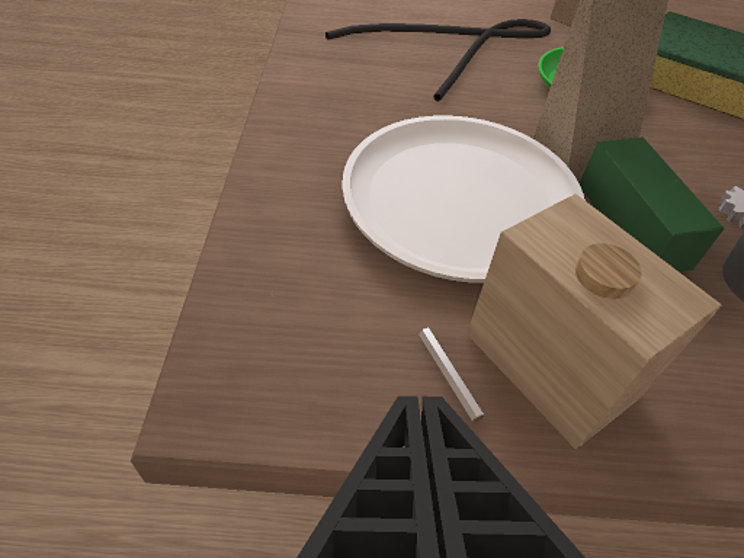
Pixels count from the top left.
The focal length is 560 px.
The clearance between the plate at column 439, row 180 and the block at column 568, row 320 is 6 millimetres.
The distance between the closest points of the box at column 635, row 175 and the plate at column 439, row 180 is 11 millimetres.
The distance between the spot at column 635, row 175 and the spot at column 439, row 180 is 116 millimetres.
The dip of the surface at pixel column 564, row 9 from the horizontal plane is 90°.
